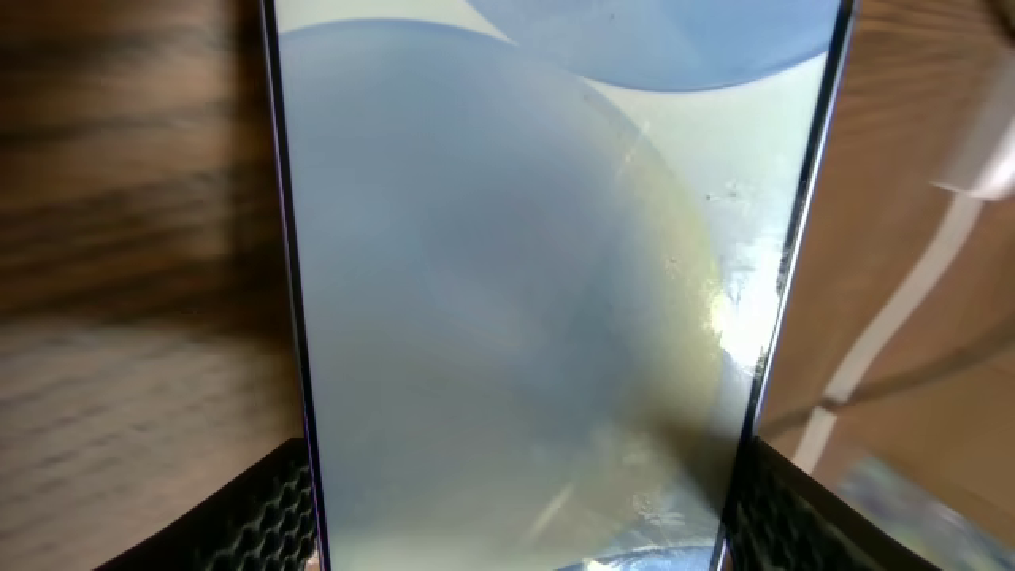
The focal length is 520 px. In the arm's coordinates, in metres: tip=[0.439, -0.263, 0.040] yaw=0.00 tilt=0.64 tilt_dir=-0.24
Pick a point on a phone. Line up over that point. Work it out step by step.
Phone: pixel (551, 153)
Going straight down, the gripper lands at: (504, 468)
Error right in the picture ≈ 0.013 m
Error up in the picture ≈ 0.056 m
Picture right, in the arm's axes = (cos(yaw), sin(yaw)) = (cos(0.00), sin(0.00)) = (1.000, 0.000)
Picture up, in the arm's axes = (-sin(yaw), cos(yaw)) = (0.000, 1.000)
Move = error right × picture right + error up × picture up = 0.013 × (1.000, 0.000) + 0.056 × (0.000, 1.000) = (0.013, 0.056) m
New position = tip + move = (0.439, -0.263) + (0.013, 0.056) = (0.452, -0.207) m
Distance to move = √(0.013² + 0.056²) = 0.057 m
Lined up before the move (within 0.02 m)? 0.057 ≥ 0.02, so no
